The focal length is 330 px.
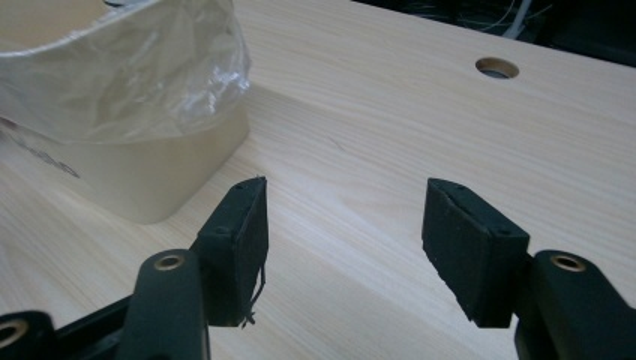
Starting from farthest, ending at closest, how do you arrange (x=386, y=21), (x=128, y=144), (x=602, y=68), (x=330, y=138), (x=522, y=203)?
(x=386, y=21), (x=602, y=68), (x=330, y=138), (x=522, y=203), (x=128, y=144)

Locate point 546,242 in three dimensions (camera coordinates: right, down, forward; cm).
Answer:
(16.5, 4.5, 23.3)

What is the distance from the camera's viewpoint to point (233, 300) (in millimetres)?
72

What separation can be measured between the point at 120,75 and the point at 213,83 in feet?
0.202

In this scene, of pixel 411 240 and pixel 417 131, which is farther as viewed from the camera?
pixel 417 131

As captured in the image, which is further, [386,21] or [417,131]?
[386,21]

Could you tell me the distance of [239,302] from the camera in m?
0.072

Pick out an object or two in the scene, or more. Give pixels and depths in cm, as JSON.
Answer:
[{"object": "bin", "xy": [150, 173], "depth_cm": 22.0}, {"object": "liner", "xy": [135, 74], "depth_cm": 17.6}]

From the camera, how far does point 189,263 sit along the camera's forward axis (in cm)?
6.5

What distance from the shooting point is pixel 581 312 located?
53 mm

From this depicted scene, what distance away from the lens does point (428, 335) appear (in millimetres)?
194

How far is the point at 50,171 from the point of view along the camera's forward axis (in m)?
0.271

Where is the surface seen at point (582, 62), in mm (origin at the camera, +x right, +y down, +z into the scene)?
(322, -143, 393)

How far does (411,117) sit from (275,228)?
18.1cm

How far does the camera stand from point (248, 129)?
0.311m

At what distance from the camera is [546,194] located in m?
0.262

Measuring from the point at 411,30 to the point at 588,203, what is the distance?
31.2cm

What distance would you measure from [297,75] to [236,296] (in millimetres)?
343
